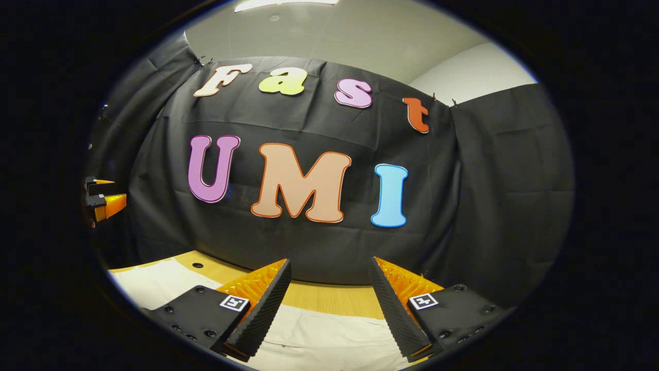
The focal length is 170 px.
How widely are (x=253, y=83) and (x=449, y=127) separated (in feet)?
3.926

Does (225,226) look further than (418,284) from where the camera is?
Yes

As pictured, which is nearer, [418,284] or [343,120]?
[418,284]

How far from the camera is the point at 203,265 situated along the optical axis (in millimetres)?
445

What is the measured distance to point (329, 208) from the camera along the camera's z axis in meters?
0.580

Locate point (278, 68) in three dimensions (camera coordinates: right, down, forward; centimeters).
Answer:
(-28.3, -74.5, 62.6)

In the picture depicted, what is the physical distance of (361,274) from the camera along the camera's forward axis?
59.6 cm

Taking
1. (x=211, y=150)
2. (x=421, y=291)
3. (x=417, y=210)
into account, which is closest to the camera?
(x=421, y=291)

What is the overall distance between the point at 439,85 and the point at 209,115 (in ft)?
7.490

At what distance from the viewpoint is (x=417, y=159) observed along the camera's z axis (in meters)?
0.704

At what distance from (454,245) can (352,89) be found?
42.70 inches

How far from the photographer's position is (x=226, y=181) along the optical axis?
514 mm

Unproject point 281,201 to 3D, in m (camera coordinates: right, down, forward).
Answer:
(-0.168, 0.047, 0.549)

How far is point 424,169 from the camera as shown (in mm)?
707

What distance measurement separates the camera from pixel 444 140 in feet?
2.567

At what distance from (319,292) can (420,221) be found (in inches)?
21.27

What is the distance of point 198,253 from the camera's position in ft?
1.730

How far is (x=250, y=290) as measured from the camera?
0.268 ft

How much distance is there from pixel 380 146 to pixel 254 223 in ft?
1.996

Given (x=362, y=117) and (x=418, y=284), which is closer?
(x=418, y=284)

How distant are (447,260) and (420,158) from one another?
655 millimetres

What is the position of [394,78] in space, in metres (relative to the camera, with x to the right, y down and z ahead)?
(1.052, -2.076, 1.963)

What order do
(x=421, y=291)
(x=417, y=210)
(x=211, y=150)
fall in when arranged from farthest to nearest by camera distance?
1. (x=417, y=210)
2. (x=211, y=150)
3. (x=421, y=291)
